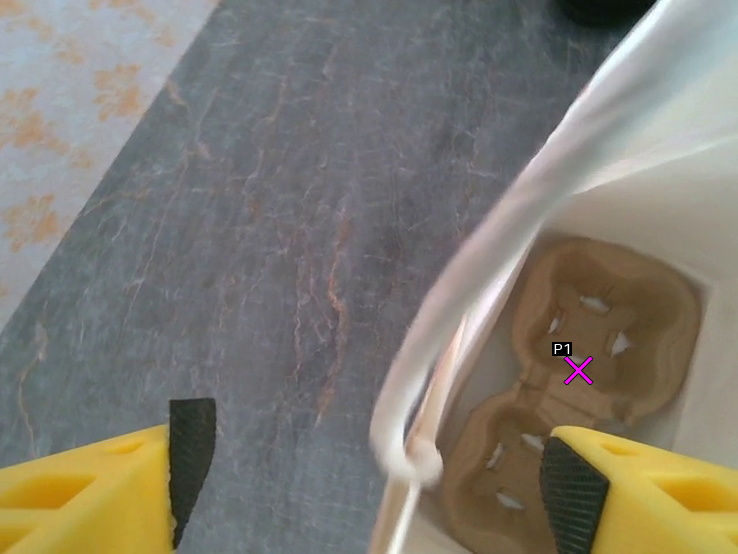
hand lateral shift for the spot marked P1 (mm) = right: 145
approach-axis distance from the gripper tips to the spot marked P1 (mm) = 187
